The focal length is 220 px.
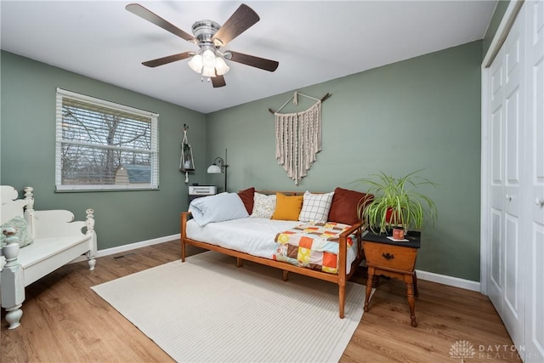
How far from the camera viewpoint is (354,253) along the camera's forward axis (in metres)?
1.99

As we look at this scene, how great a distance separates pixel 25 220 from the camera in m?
2.37

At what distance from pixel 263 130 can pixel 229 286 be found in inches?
96.8

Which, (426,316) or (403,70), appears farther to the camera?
(403,70)

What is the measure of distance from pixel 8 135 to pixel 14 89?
51 centimetres

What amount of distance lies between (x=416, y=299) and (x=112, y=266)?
3363mm

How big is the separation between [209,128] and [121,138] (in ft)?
5.25

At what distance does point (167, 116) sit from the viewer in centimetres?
389

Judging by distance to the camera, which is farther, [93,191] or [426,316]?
[93,191]

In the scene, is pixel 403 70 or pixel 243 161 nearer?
pixel 403 70

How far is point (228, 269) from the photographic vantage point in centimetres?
267

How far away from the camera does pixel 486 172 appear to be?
81.2 inches

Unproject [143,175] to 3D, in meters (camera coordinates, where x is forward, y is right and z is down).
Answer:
(3.60, -2.10, -0.10)

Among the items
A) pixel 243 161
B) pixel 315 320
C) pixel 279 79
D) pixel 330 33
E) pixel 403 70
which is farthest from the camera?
pixel 243 161

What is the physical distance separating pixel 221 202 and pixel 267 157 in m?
1.18

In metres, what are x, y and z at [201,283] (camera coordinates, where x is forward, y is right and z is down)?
(2.30, -0.73, 1.06)

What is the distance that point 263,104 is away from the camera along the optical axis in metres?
3.74

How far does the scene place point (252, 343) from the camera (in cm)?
146

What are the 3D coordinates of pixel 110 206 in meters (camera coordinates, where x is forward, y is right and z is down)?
(3.20, -2.33, 0.36)

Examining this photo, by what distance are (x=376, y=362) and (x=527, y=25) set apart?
2134mm

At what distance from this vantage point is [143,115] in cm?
355

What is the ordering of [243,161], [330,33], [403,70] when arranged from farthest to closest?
[243,161] > [403,70] > [330,33]

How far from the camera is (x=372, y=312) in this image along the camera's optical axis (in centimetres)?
180
